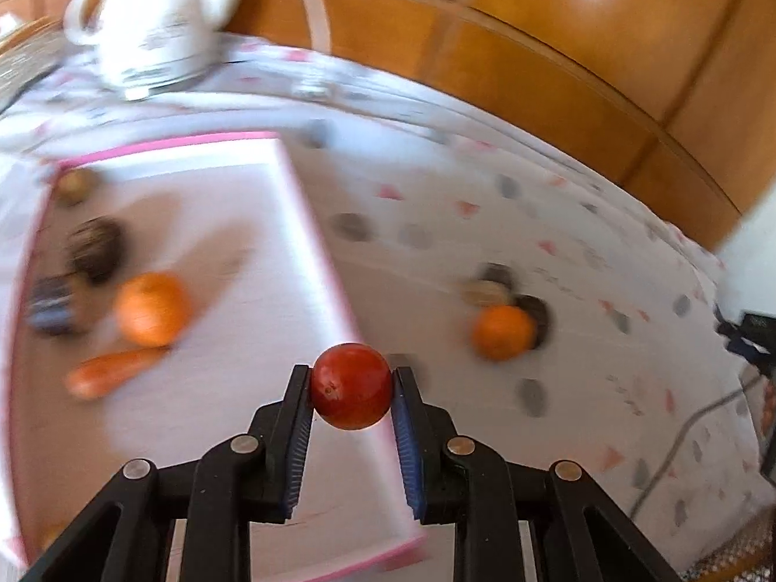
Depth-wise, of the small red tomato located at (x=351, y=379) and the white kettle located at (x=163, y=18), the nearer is the small red tomato.
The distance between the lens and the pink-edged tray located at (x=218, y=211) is 25 centimetres.
